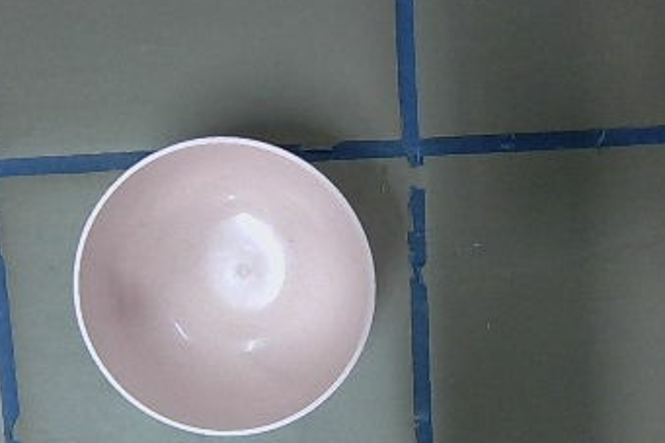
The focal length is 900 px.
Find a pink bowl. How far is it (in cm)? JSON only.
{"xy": [225, 272], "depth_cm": 50.3}
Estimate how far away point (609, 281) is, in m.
0.510
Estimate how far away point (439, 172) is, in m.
0.502
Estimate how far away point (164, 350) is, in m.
0.492
